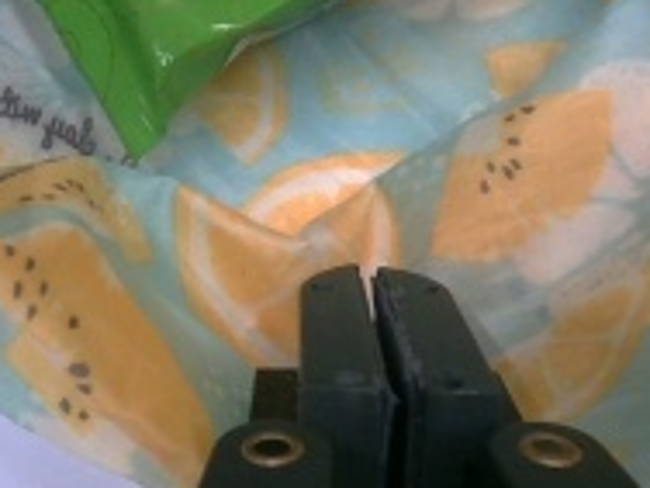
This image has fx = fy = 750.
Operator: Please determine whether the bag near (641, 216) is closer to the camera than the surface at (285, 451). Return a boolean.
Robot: False
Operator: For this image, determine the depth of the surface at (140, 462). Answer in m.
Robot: 0.084 meters.
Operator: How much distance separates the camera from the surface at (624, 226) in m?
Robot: 0.097 meters.
